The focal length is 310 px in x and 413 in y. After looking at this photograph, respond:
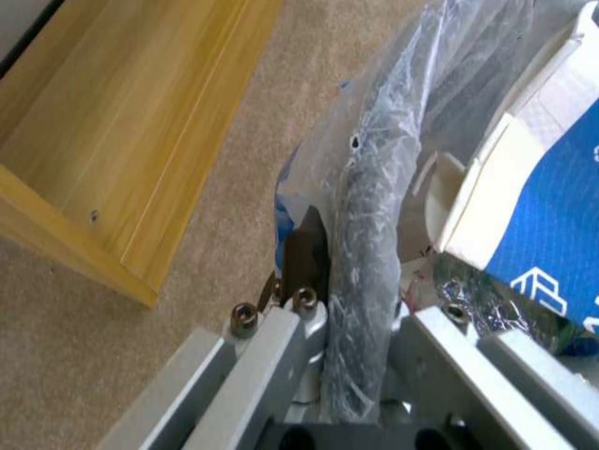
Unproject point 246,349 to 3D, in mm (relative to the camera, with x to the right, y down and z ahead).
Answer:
(-14, 25, 81)

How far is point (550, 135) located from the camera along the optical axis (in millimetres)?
126

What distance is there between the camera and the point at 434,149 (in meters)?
0.145

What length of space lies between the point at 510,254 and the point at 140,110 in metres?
0.478

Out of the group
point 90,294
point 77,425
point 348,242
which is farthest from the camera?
point 90,294

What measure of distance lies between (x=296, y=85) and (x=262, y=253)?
250mm

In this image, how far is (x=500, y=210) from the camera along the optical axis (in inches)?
5.20

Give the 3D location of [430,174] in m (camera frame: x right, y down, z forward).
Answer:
(0.063, -0.018, 0.144)

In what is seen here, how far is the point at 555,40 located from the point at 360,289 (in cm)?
11.3

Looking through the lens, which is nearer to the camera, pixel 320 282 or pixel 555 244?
pixel 320 282

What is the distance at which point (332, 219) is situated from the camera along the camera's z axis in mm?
110

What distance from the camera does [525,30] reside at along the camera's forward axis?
0.411ft

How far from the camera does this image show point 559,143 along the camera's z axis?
127mm

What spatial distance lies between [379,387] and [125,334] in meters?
0.439

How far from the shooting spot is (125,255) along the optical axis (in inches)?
14.67

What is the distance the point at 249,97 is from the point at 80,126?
269 mm

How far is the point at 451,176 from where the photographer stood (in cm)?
13.8

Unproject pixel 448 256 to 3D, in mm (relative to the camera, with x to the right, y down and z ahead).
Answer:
(75, 12, 152)

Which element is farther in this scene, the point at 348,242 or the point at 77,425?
the point at 77,425

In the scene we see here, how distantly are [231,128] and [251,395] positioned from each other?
0.505m

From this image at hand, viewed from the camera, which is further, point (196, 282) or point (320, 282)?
point (196, 282)

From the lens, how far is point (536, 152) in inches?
5.08

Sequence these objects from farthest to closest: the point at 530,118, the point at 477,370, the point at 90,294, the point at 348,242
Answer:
the point at 90,294 → the point at 530,118 → the point at 348,242 → the point at 477,370
